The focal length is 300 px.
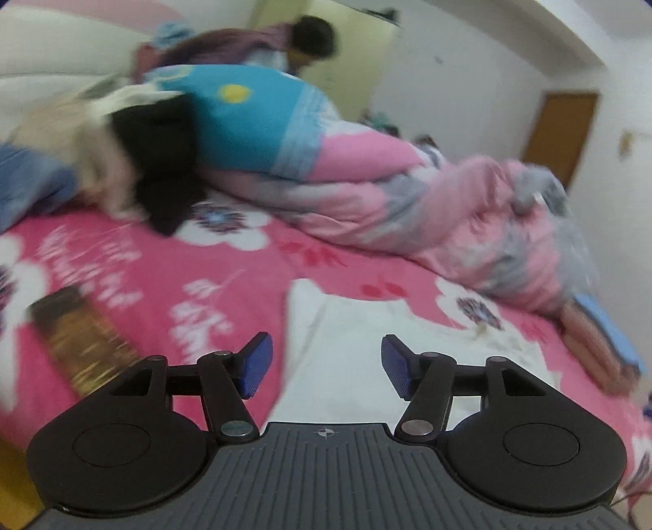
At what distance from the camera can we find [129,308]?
27.3 cm

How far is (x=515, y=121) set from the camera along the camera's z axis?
2258mm

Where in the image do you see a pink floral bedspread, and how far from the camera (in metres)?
(162, 260), 0.376 metres

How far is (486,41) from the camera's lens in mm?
1910

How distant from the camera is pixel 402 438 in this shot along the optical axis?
0.061m

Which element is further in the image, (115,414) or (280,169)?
(280,169)

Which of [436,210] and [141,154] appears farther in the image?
[436,210]

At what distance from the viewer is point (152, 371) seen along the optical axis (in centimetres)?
8.3

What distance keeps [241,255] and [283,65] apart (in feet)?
2.716

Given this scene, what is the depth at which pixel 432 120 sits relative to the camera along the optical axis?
233.1 centimetres

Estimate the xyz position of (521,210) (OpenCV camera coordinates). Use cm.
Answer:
(59.2, -17.6, 78.3)

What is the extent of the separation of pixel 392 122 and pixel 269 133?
2.124m

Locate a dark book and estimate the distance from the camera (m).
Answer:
(81, 339), 0.208 m

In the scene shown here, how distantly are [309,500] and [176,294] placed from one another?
1.091ft

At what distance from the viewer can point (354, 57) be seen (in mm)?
1833

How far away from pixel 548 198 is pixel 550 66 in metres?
2.602

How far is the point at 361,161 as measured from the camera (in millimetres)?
656

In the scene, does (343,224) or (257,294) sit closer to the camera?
(257,294)

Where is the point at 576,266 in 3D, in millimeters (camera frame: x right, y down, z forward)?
(783, -8, 724)

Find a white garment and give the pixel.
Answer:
[408,347]
